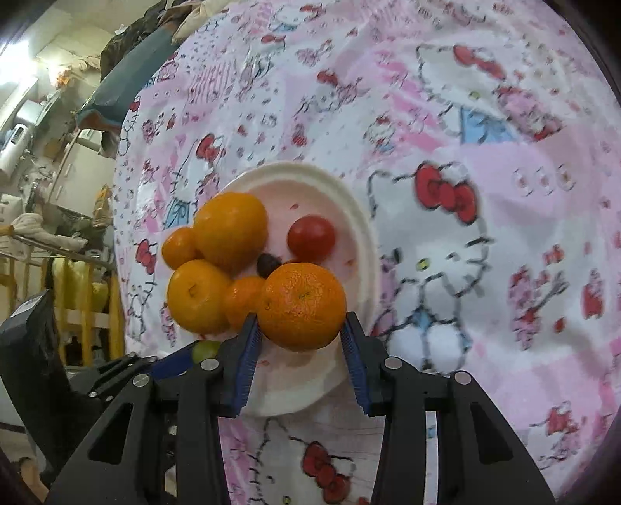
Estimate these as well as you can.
- narrower than 60 millimetres, the mandarin at (302, 305)? Yes or no?
- yes
- depth of the patterned cloth at (470, 121)
- 119 millimetres
- For this image, determine the depth of the green fruit at (205, 349).
- 165 millimetres
